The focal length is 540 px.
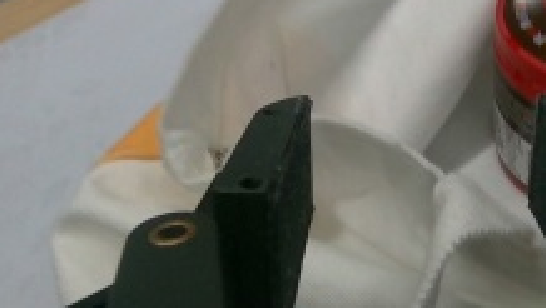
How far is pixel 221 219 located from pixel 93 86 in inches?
10.50

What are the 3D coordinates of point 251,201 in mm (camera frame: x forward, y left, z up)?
(74, 2, -6)

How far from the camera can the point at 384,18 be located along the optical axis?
0.20 meters

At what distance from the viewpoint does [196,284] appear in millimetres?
64

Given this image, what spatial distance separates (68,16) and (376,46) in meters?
0.26

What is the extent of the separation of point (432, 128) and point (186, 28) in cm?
18.7

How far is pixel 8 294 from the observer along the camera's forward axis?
0.25 metres

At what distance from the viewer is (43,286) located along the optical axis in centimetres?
24.8

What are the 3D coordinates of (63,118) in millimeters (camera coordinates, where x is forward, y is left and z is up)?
(312, 110, 20)

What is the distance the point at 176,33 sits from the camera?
1.077ft

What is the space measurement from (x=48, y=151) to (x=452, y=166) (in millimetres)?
204

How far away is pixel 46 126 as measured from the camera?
31.2 centimetres

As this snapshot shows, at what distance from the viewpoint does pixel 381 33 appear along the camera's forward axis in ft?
0.63

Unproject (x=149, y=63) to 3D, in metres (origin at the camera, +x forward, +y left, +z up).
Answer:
(0.320, 0.069, 0.052)

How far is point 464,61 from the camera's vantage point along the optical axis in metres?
0.19

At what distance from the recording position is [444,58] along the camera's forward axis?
0.611 feet
